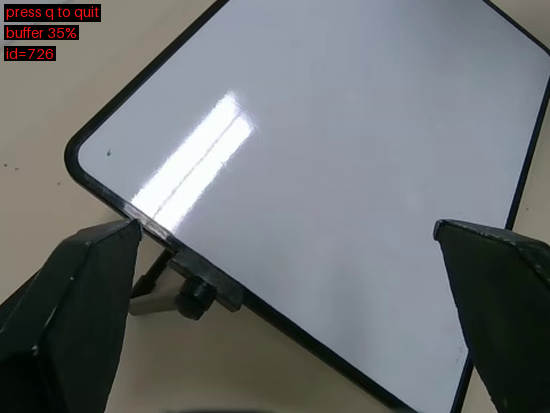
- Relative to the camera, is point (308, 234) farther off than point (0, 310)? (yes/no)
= Yes
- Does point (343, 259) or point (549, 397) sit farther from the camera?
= point (343, 259)
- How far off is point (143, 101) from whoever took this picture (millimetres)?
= 171
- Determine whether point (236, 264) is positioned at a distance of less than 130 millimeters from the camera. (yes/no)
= No
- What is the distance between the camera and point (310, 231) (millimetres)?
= 182
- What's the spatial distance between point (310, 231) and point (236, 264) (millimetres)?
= 34
